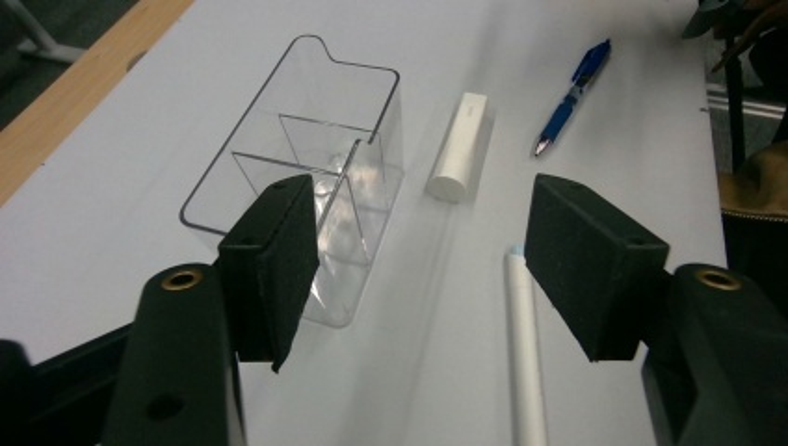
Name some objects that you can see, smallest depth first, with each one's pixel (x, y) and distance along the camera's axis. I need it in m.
- white eraser: [454, 166], 0.269 m
- clear plastic organizer: [339, 123], 0.269 m
- blue pen: [593, 60], 0.334 m

